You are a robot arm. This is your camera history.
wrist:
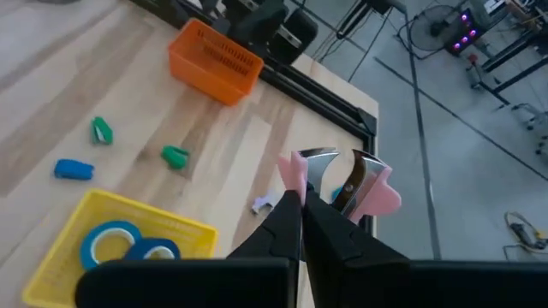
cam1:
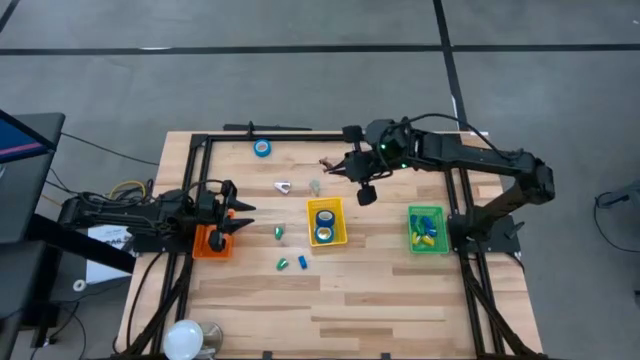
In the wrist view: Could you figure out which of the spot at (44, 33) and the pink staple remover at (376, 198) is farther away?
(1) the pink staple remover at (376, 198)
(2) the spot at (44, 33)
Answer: 2
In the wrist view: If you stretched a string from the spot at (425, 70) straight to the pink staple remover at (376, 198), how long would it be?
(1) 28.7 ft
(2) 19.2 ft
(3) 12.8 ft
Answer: 3
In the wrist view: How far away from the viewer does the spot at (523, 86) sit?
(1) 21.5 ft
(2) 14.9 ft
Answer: 2
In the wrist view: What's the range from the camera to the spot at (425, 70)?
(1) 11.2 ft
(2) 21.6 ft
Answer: 1
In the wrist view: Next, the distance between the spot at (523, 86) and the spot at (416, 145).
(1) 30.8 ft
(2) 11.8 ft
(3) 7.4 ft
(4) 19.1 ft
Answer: 2
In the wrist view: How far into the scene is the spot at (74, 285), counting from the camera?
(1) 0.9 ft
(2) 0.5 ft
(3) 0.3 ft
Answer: 1
